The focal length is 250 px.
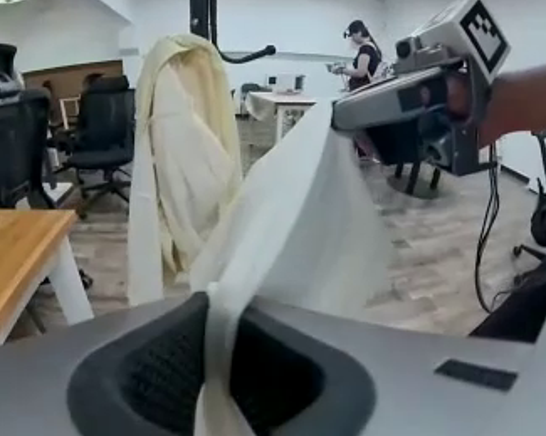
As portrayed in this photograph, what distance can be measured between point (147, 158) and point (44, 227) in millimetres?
271

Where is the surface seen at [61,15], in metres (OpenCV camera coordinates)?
(-3.694, -3.668, 2.607)

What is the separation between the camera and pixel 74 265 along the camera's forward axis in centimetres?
45.5

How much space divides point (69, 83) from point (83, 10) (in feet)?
4.73

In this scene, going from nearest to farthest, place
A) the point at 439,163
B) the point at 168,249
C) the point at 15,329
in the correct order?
the point at 439,163, the point at 168,249, the point at 15,329

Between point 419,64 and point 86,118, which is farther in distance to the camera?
point 86,118

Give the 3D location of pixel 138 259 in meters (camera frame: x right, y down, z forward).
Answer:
(-0.223, 0.077, 0.391)

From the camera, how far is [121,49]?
344.1 cm

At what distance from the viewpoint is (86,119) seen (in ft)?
5.74

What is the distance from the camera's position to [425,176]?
299.0 cm

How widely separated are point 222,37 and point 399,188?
4005 millimetres

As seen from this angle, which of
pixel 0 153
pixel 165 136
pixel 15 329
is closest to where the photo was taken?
pixel 165 136

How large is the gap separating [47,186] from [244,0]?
15.211ft

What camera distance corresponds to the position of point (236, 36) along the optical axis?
4.01 metres

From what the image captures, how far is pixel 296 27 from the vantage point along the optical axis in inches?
167.24

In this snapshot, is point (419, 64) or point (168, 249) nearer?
point (419, 64)

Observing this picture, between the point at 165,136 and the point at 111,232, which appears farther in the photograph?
the point at 111,232

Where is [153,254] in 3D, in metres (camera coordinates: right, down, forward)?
(-0.190, 0.064, 0.384)

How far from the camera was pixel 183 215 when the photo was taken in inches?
14.29

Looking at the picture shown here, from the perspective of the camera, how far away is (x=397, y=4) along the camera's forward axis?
4019 millimetres

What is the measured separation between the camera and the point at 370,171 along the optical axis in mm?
3005

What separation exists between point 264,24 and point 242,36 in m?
0.50

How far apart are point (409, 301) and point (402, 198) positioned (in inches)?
52.05
